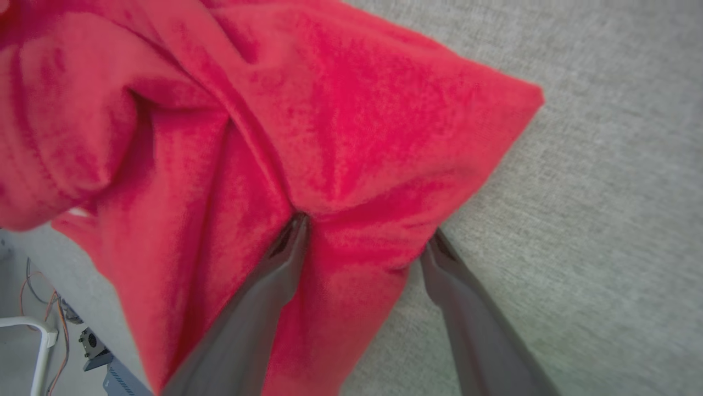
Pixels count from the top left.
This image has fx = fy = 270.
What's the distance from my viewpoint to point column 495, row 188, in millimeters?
75 mm

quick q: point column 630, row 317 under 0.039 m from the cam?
No

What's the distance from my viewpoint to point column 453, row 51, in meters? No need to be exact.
0.07 m

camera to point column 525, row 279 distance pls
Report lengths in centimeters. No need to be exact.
7 cm

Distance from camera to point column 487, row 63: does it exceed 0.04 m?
Yes

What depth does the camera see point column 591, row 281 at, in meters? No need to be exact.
0.07 m

